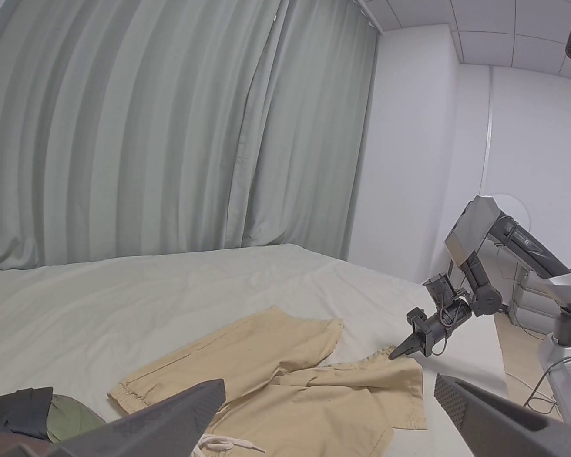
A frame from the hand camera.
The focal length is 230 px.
Let me know whether the spot at pixel column 311, row 173 is farther from the camera than 3 feet. True or false?
True
What is the true 3D distance from the spot at pixel column 410, row 154 to the spot at pixel column 309, row 153? Answer in a sentence.
In the real scene, the spot at pixel column 410, row 154 and the spot at pixel column 309, row 153 are separated by 3.4 feet, point to point.
which one closer to camera, the spot at pixel column 261, row 354 or the spot at pixel column 418, row 291? Answer in a sentence.
Of the spot at pixel column 261, row 354 and the spot at pixel column 418, row 291, the one in front from the camera's view is the spot at pixel column 261, row 354.
How far away does the spot at pixel column 410, row 154 sit from the point where this was shot? Answer in a sentence.
The z-distance from the camera to the spot at pixel column 410, row 154 is 6.6 feet.
How far off is the spot at pixel column 261, row 354 from the spot at pixel column 418, row 291? Answer in a sentence.
A string stretched from the spot at pixel column 418, row 291 to the spot at pixel column 261, row 354 would measure 2.9 feet.
